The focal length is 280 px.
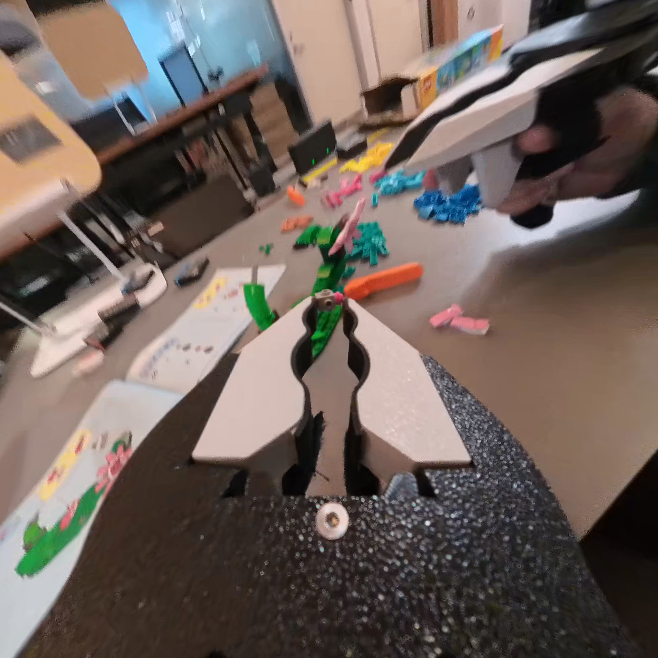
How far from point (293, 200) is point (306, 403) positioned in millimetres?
513

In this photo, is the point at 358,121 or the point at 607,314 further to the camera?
the point at 358,121

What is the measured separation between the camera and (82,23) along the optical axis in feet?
3.47

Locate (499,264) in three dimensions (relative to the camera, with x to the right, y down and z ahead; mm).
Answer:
(144, -55, 233)

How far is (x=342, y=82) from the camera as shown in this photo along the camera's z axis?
3.73m

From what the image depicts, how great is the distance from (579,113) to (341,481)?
0.23m

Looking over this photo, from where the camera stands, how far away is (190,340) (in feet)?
1.02

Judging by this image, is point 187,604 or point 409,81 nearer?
point 187,604

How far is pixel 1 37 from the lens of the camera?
1.00 m

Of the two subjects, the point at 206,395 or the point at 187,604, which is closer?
the point at 187,604

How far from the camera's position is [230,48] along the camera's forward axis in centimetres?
303.2

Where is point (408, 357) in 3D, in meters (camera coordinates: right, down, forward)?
(0.027, 0.010, 0.094)

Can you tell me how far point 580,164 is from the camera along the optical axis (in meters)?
0.18

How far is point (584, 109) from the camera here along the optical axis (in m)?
0.14

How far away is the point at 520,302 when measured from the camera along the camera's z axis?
0.20 m

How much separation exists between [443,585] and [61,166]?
0.61 meters

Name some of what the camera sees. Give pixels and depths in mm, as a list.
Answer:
- small grey brick (323, 298): 146 mm
- pink flower (347, 228): 258 mm
- green stem build (329, 274): 282 mm
- orange brick separator (385, 279): 257 mm
- open instruction booklet (214, 320): 331 mm

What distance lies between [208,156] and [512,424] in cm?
422.8
